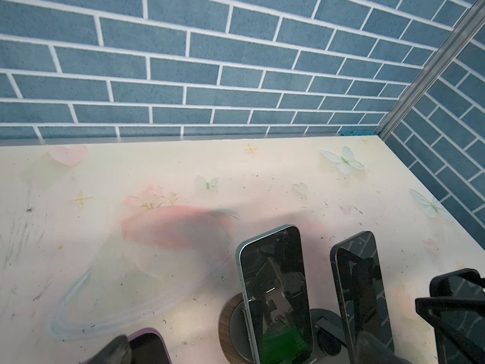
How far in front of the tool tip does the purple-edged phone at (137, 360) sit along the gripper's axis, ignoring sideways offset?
3.2 centimeters
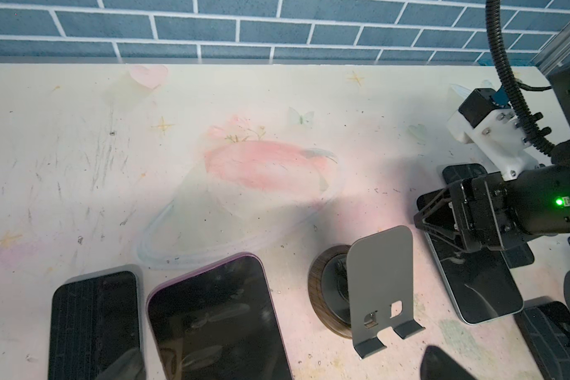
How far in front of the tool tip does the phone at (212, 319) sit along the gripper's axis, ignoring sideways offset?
5.9 centimeters
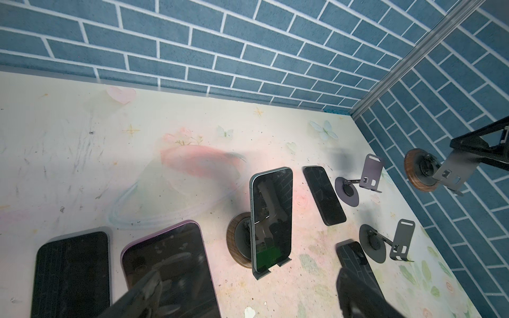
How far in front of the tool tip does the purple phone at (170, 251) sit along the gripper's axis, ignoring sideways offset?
6.3 centimeters
